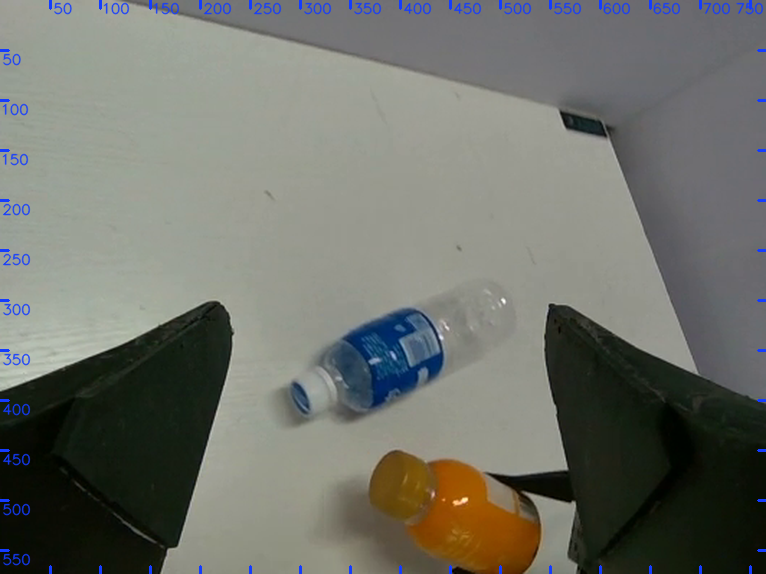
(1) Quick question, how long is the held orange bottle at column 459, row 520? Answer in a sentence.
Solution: The actual length of the held orange bottle at column 459, row 520 is close to 0.125 meters.
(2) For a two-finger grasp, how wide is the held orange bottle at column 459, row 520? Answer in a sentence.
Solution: To fit around the held orange bottle at column 459, row 520, the fingers should spread 0.061 meters.
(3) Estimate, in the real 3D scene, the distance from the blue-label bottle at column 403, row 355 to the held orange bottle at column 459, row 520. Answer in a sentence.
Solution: The Euclidean distance from the blue-label bottle at column 403, row 355 to the held orange bottle at column 459, row 520 measures 0.116 meters.
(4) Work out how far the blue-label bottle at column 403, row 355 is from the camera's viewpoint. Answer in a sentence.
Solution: In camera coordinates, the blue-label bottle at column 403, row 355 has a depth of 0.416 meters.
